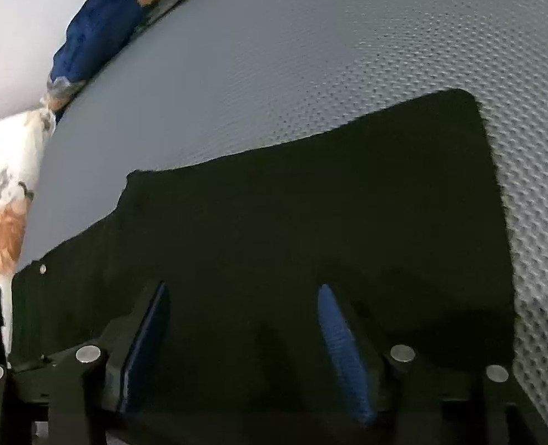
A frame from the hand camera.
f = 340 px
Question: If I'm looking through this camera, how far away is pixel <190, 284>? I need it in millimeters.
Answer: About 231 millimeters.

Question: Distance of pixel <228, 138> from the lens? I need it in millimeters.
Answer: I'd estimate 262 millimeters.

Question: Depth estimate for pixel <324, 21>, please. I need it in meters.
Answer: Approximately 0.237 meters.

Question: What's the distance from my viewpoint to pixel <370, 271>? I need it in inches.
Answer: Depth: 6.4 inches.

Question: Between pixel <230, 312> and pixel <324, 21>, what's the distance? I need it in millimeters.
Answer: About 227 millimeters apart.

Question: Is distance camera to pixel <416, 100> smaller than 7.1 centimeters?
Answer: No

